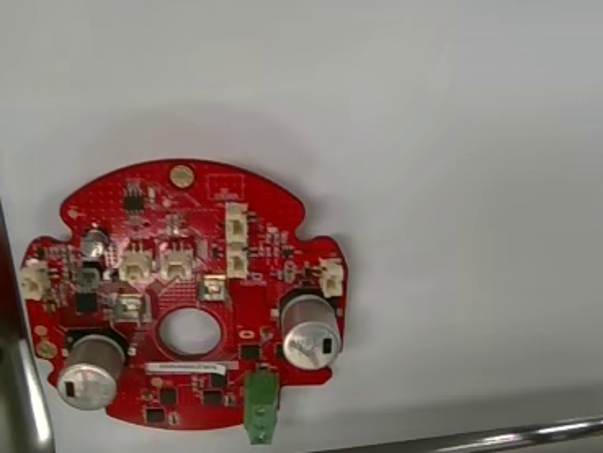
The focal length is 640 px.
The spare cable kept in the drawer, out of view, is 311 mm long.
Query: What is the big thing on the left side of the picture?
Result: It is a red printed circuit board with electronic parts mounted on it.
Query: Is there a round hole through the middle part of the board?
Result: Yes, there is.
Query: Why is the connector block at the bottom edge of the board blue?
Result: It's actually green, not blue.
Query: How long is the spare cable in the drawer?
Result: The spare cable is 311 mm long.
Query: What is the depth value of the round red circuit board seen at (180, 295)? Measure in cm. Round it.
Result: 18 centimetres
